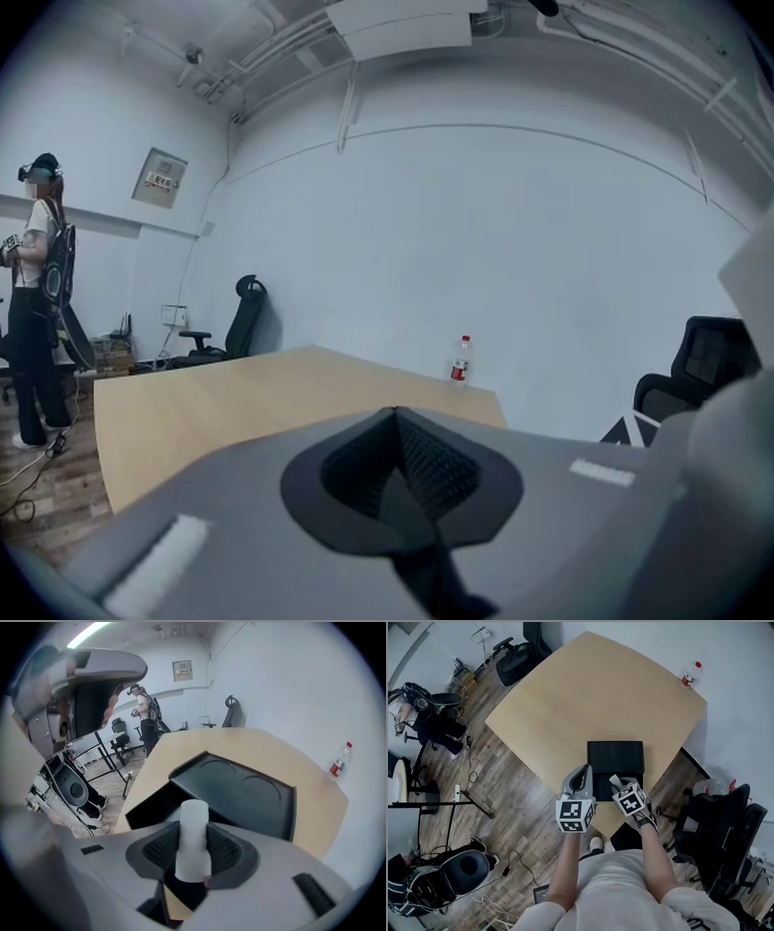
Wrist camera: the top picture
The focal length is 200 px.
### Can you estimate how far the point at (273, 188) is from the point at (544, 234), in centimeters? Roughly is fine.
~193 centimeters

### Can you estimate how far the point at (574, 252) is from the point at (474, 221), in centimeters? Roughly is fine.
~51 centimeters

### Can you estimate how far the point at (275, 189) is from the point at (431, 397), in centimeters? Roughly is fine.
~184 centimeters

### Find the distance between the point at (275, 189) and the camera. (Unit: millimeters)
~1387 millimeters

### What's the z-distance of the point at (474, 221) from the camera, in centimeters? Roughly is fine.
~87 centimeters

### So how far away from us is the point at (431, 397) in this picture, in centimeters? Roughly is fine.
~71 centimeters

